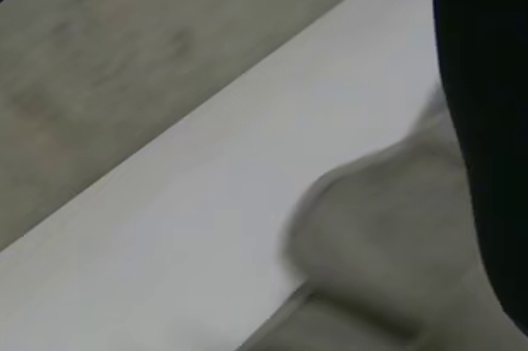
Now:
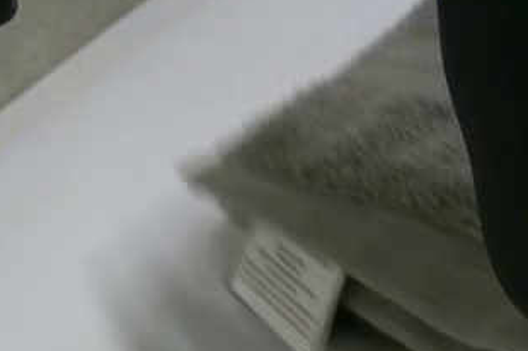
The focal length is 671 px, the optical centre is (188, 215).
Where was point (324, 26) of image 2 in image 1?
[251, 235]
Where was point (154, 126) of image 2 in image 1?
[94, 337]
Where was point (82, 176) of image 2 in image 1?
out of view
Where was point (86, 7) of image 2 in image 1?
[1, 214]
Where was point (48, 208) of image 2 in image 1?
out of view
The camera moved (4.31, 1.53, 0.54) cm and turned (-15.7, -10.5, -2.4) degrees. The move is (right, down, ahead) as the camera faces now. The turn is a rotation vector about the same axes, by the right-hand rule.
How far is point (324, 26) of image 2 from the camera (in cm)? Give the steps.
Same point in image 1: (251, 235)
Lens distortion: small
Without the rotation = (251, 235) rotated by (15.7, 10.5, 2.4) degrees = (386, 50)
Shift in x = 386 - 324 = 62 px
Pixels from centre = 386 - 188 = 198 px
Depth = (focal length · move right - pixels from centre · move ahead) / shift = (671 · 4.31 - 198 · 0.54) / 62 = (2892.01 - 106.92) / 62 = 2785.09 / 62 = 44.9 cm
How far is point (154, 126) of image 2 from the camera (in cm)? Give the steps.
Same point in image 1: (94, 337)
Lens distortion: small
Without the rotation = (94, 337) rotated by (15.7, 10.5, 2.4) degrees = (218, 150)
Shift in x = 218 - 154 = 64 px
Pixels from centre = 218 - 188 = 30 px
Depth = (focal length · move right - pixels from centre · move ahead) / shift = (671 · 4.31 - 30 · 0.54) / 64 = (2892.01 - 16.2) / 64 = 2875.81 / 64 = 44.9 cm
